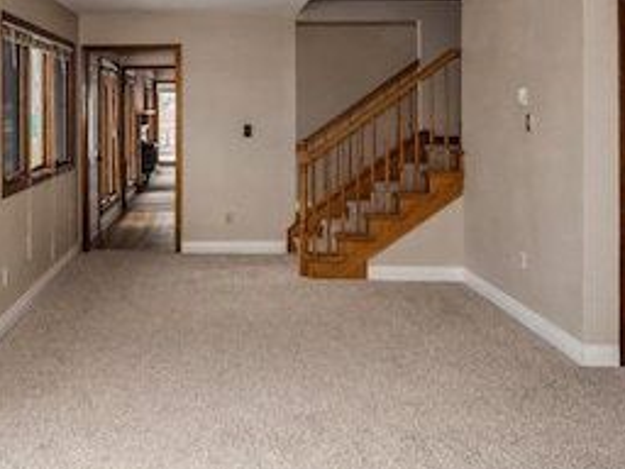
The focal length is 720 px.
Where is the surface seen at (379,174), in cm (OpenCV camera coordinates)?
(70, -70, 832)

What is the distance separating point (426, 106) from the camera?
8.37 meters

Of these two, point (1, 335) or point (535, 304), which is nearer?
point (1, 335)

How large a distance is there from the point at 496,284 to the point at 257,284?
1952 mm

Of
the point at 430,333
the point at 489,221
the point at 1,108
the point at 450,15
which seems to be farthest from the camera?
the point at 450,15

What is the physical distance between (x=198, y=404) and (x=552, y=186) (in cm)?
279

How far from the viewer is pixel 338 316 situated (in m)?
5.67

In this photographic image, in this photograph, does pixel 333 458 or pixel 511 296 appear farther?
pixel 511 296

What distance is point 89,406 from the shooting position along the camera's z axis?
3727 mm

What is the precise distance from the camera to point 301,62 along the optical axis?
9.13 m

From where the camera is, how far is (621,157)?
471 centimetres

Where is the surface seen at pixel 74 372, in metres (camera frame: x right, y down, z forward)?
(-1.40, 0.79, 4.17)

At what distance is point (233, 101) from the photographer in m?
7.59

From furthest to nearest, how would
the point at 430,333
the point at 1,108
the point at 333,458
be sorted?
the point at 430,333 > the point at 1,108 > the point at 333,458

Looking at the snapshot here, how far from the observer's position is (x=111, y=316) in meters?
5.32

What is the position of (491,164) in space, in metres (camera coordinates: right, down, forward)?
(1.41, -0.60, 6.16)

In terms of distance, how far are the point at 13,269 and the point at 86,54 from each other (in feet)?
10.3

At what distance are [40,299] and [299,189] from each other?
2952 millimetres

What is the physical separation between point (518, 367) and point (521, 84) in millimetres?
2040

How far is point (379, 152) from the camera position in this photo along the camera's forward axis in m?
8.82

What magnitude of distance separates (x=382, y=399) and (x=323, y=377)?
0.41m

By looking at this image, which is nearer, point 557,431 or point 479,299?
point 557,431

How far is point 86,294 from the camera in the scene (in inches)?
232
